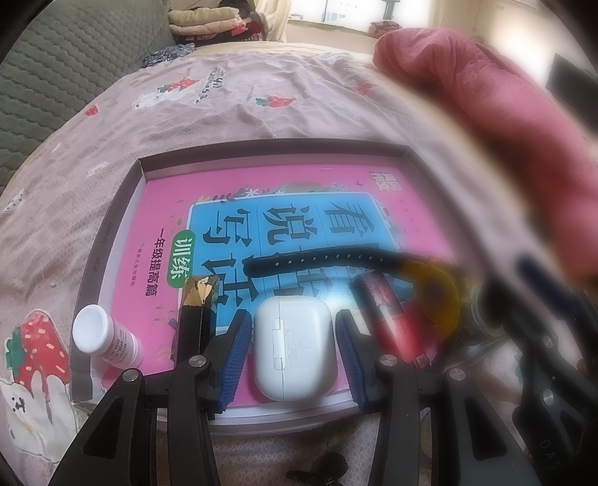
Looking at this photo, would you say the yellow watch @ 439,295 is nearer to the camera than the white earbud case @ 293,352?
No

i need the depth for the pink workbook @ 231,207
19.4 cm

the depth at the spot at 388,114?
40.2 cm

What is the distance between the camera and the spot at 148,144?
26.0 cm

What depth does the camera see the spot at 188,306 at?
11.7 cm

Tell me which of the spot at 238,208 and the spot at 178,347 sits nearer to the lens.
The spot at 178,347

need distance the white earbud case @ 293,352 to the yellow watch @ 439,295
9.7 cm

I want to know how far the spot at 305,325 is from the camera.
11.7 cm

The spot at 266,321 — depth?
11.8 cm

